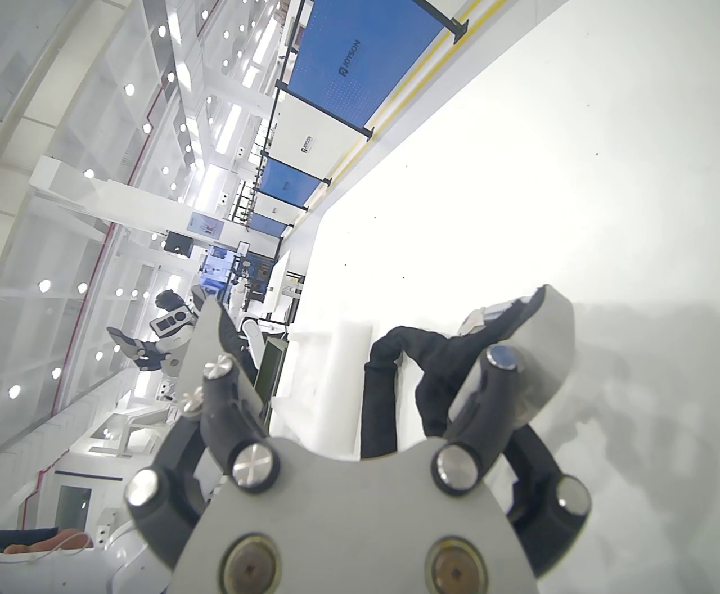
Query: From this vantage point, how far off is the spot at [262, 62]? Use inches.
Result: 193.0 inches
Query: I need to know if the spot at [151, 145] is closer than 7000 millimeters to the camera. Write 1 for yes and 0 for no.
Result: 1
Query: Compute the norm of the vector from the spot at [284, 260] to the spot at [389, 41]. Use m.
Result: 2.077 meters
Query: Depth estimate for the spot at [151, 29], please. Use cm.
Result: 348.1 centimeters
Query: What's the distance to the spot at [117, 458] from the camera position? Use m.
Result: 4.038 meters
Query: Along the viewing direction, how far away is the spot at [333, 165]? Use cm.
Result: 405.5 centimeters
